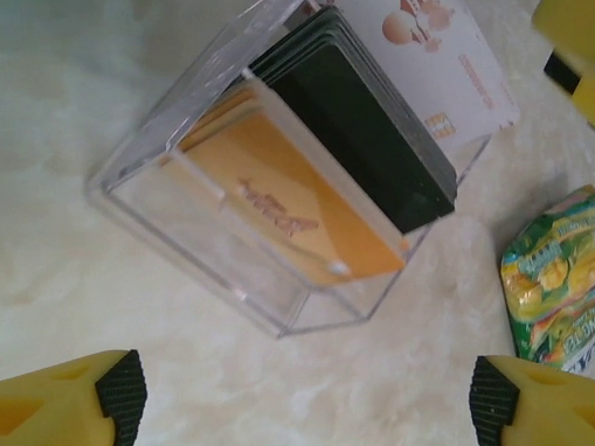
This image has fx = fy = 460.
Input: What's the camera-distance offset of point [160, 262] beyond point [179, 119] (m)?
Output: 0.040 m
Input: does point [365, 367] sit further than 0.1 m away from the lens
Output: yes
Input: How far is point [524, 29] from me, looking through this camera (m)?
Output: 0.341 m
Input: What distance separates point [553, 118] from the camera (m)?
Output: 0.375 m
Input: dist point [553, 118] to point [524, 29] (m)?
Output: 0.080 m
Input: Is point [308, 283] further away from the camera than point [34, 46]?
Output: yes
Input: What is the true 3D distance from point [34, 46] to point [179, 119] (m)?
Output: 0.059 m
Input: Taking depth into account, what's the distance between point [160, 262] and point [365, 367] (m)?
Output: 0.128 m
